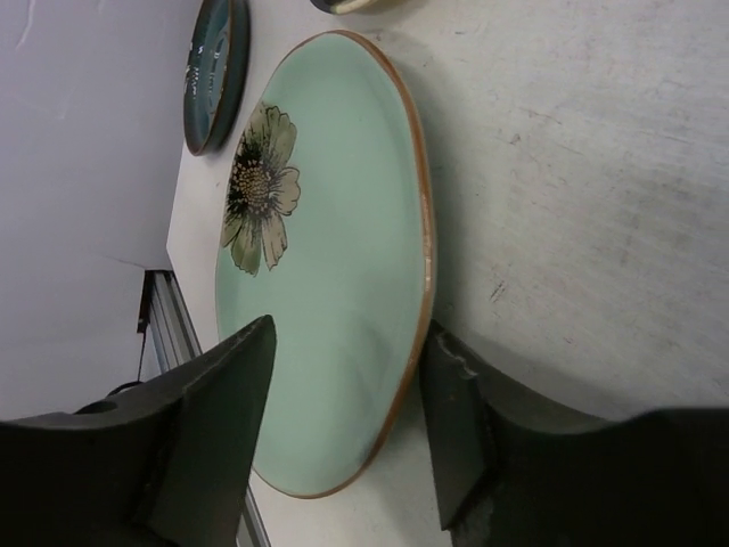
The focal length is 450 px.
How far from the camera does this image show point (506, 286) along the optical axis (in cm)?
13.0

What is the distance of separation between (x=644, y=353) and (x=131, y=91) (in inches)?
21.51

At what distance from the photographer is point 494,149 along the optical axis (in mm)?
135

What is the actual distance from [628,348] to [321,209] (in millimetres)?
138

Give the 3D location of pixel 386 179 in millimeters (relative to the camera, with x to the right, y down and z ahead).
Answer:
(8, -36, 162)

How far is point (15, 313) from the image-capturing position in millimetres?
531

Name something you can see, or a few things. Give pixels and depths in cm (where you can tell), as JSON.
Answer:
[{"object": "pale green plate", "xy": [330, 263], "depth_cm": 19.5}, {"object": "dark teal plate", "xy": [216, 67]}]

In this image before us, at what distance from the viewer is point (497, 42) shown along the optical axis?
0.448ft

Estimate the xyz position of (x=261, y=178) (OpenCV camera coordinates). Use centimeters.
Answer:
(-5.9, -5.8, 25.5)

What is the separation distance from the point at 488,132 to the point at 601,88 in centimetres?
3.5

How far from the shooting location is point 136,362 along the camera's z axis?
25.47 inches

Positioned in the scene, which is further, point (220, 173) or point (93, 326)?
point (93, 326)

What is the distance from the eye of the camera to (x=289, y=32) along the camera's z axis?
0.267 m

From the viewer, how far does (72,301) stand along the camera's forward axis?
559 millimetres

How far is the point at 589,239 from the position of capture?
0.360 feet

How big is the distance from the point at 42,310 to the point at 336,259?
52.6 cm

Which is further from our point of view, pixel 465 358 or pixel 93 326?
pixel 93 326
